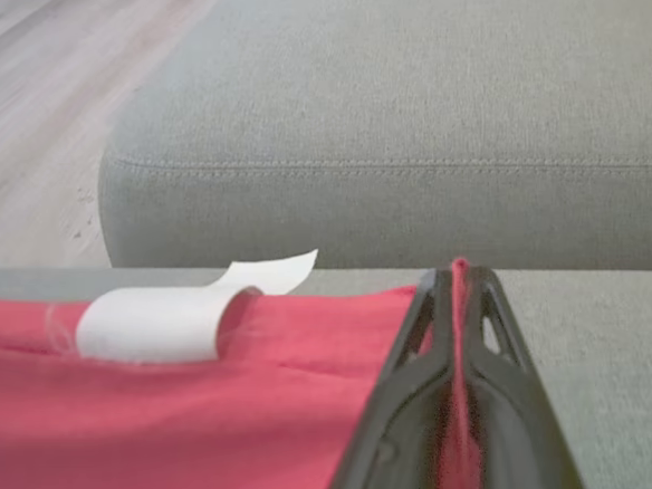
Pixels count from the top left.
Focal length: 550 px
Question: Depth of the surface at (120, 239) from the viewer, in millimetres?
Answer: 495

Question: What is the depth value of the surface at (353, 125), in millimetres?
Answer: 425

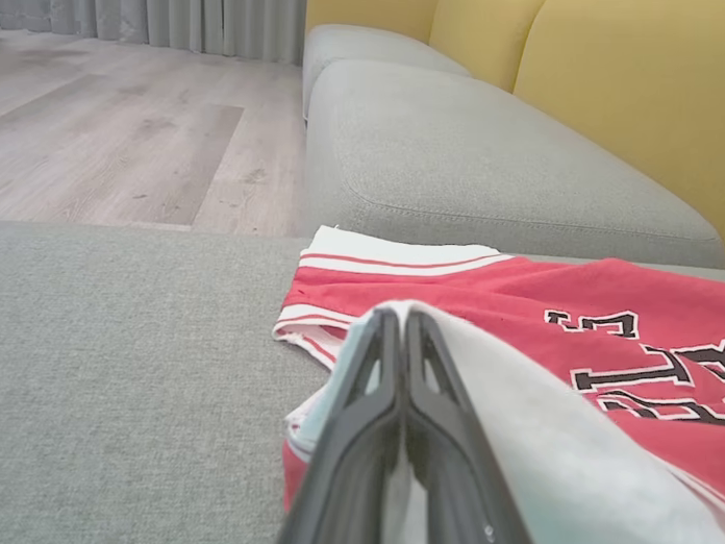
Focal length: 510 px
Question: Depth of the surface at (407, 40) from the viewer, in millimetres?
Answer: 2288

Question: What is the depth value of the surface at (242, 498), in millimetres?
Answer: 181

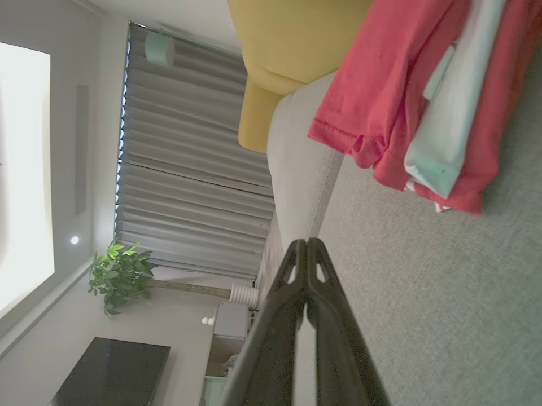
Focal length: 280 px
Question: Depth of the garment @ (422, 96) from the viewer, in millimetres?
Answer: 144

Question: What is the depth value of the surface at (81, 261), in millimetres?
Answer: 3969

